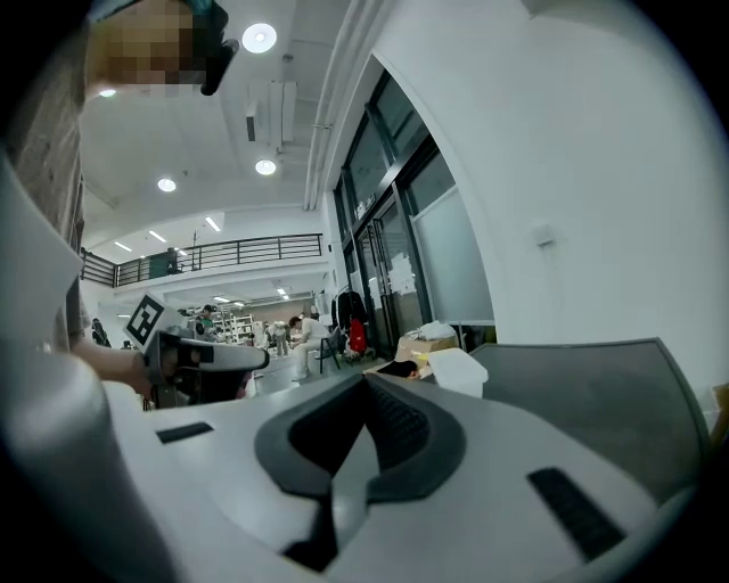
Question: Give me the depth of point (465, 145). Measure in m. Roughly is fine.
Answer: 0.8

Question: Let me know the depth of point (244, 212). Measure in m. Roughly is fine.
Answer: 4.6

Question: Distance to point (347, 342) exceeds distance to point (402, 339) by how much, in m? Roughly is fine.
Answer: 1.5

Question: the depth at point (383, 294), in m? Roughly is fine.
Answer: 2.7

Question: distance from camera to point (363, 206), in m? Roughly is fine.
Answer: 2.8

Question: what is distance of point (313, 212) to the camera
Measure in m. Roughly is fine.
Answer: 5.4

